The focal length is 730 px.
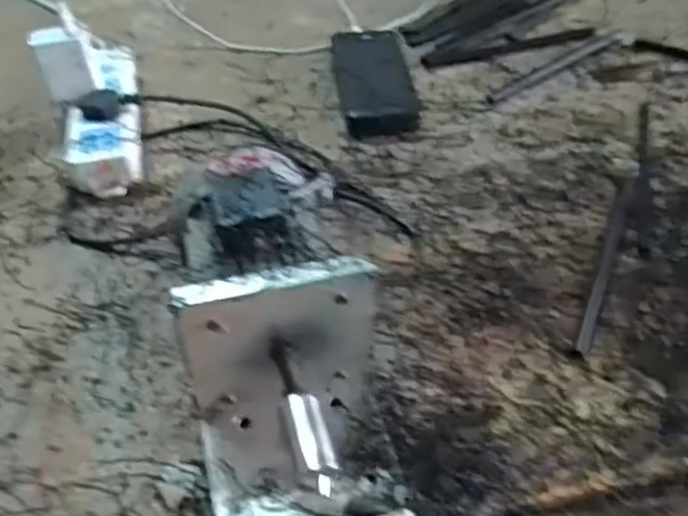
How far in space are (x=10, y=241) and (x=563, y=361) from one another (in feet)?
1.447

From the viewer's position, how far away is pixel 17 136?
0.684 m

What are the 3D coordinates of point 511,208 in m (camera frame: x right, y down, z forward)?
(0.144, -0.042, 0.628)

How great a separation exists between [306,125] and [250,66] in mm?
117

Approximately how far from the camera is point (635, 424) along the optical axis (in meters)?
0.482

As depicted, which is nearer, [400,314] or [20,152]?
[400,314]

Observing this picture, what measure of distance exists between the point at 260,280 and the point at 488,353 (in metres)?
0.202

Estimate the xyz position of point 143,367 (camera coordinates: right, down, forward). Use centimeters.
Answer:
(-14.1, 7.7, 50.6)

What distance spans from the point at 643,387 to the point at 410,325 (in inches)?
6.46

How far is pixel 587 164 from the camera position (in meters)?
0.675

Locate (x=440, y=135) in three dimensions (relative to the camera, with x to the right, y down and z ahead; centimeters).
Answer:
(9.2, -11.7, 69.7)

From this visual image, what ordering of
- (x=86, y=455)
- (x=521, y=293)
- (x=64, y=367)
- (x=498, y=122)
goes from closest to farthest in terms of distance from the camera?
(x=86, y=455), (x=64, y=367), (x=521, y=293), (x=498, y=122)

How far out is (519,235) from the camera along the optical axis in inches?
23.90

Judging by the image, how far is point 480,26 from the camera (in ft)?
2.734

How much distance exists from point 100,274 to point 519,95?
45.2 cm

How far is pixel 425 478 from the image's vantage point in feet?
1.469

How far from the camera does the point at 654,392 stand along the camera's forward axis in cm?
49.7

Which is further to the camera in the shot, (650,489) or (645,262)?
(645,262)

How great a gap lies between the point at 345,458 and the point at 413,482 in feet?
0.144

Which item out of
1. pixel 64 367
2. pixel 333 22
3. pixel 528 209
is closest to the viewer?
pixel 64 367

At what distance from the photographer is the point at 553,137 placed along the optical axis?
70.3 centimetres

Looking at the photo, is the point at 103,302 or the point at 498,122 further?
the point at 498,122

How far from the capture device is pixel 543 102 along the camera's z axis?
2.449 ft
